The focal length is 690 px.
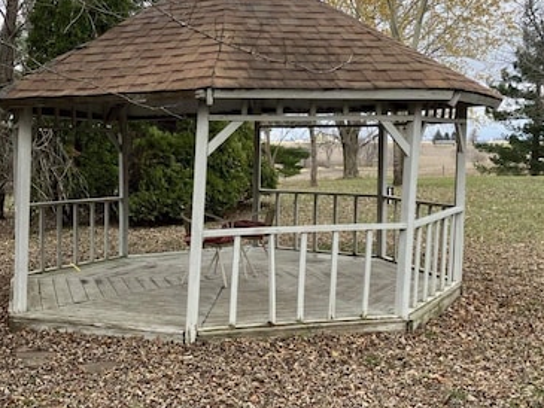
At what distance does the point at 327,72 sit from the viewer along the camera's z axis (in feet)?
18.8

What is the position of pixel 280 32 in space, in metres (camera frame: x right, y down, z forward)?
(0.08, -1.59, 6.30)

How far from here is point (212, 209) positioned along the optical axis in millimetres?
13719

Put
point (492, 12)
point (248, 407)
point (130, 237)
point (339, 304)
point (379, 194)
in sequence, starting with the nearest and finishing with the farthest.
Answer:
point (248, 407), point (339, 304), point (379, 194), point (130, 237), point (492, 12)

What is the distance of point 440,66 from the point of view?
21.1 ft

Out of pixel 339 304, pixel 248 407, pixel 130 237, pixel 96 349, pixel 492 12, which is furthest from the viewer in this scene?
pixel 492 12

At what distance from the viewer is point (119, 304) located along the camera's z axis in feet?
21.3

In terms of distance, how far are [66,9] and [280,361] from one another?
9297 millimetres

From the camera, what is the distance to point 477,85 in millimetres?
6321

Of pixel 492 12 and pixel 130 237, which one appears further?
pixel 492 12

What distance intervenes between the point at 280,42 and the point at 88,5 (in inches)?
90.8

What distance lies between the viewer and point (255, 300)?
6714 millimetres

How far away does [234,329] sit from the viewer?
18.7ft

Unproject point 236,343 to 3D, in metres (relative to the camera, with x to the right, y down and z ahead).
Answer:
(-0.30, 1.14, 5.64)

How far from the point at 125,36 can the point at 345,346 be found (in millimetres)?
3603

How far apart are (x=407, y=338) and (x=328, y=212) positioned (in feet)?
29.6

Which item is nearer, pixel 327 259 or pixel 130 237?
pixel 327 259

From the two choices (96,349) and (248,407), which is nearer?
(248,407)

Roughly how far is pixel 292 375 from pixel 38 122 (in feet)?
11.9

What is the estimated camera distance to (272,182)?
48.1 ft

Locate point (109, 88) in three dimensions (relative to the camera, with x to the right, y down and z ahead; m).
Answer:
(-1.35, -0.96, 5.58)

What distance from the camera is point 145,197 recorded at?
1293cm

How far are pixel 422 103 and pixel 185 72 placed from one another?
84.1 inches
